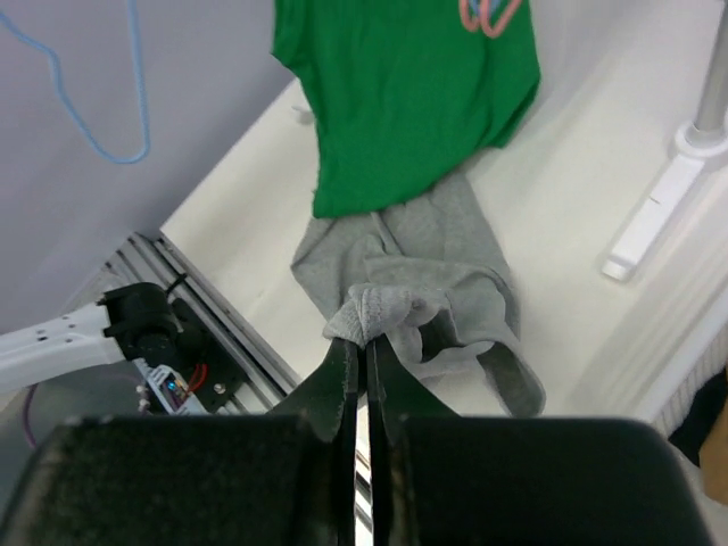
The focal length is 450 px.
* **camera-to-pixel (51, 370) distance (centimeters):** 49
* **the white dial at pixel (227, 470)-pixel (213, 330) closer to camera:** White dial not found
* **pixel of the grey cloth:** (444, 256)
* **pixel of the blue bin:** No blue bin in view
